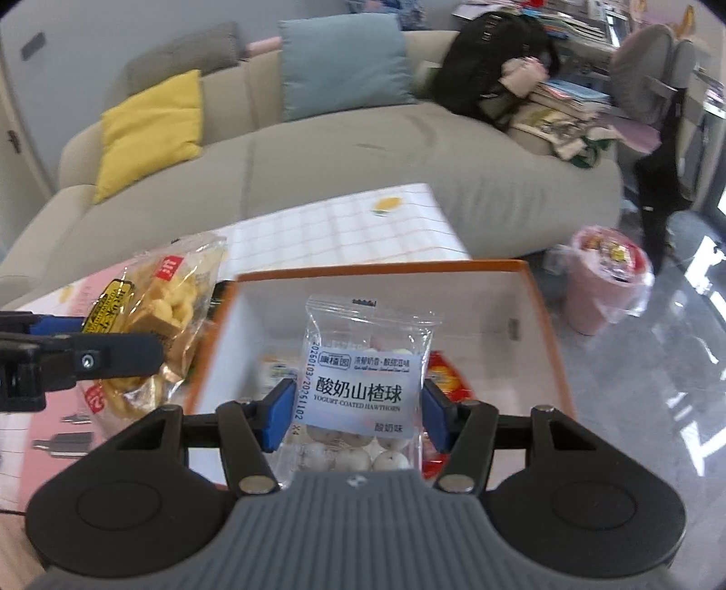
the surface at (587, 88) camera distance	0.685 metres.
the grey sofa near (363, 163) depth value	0.705 metres.
camera proximity the pale packet near (279, 367) vs the pink bin near (603, 281)	The pale packet.
far object the open orange box near (551, 345) vs the red packet near (447, 376)	The red packet.
range the red packet near (447, 376) to the pink bin near (603, 281)	0.571 metres.
greater camera distance (the surface at (415, 377), the surface at (610, 421))	The surface at (610, 421).
nearer the camera, the surface at (200, 411) or the surface at (359, 450)	The surface at (359, 450).
depth of the surface at (373, 112)	0.933 metres.
